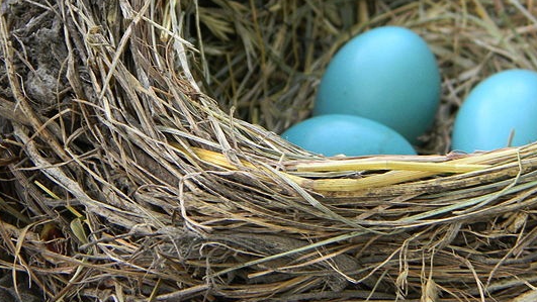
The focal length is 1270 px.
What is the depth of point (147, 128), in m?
0.230
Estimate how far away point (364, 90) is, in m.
0.278
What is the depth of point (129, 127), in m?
0.227
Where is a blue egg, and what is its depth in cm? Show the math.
Position in the image: (347, 136)
Endpoints: (284, 131), (413, 147)
Size in pixels = √((413 - 284)² + (147 - 131)²) = 130 px
Physical size ≈ 2.6 cm
Distance from the camera = focal length · physical size / size in pixels = 1270 · 2.6 / 130 = 25.4 cm
